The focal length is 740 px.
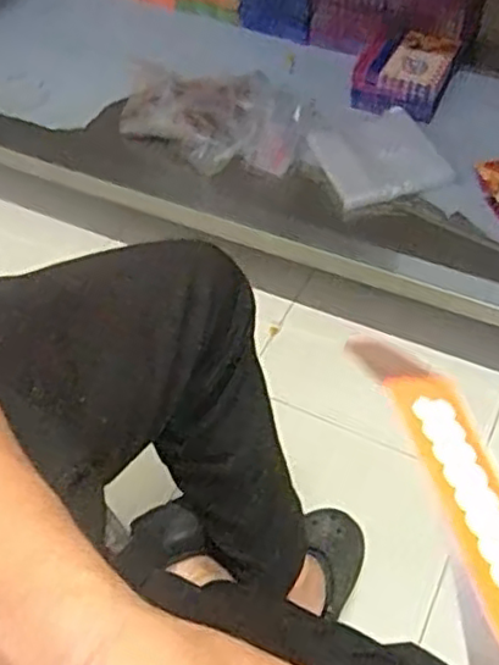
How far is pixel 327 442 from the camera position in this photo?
46.90 inches

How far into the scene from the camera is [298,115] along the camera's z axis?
132.2 cm

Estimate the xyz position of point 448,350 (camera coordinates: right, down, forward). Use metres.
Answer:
(0.345, 0.027, 1.266)

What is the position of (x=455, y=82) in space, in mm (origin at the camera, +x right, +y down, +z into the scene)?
(417, -506, 1430)

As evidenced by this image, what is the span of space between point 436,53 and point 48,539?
1278 millimetres

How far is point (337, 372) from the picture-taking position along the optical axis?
1.267m

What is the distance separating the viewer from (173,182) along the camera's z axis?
1305 millimetres

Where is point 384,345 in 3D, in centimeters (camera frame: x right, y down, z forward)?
(24.0, 1.9, 129.5)

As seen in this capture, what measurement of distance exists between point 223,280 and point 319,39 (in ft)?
3.172

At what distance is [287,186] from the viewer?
4.218 ft

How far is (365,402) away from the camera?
121.7 centimetres

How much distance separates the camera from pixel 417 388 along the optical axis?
25.8 cm

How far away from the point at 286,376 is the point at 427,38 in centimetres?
70.3

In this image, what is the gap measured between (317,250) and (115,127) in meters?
0.481

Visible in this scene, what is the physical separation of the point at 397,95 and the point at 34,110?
2.366 feet

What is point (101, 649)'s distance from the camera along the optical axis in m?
0.249

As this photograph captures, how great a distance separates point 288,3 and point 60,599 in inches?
57.23

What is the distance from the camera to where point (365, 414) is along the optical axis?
1197 mm
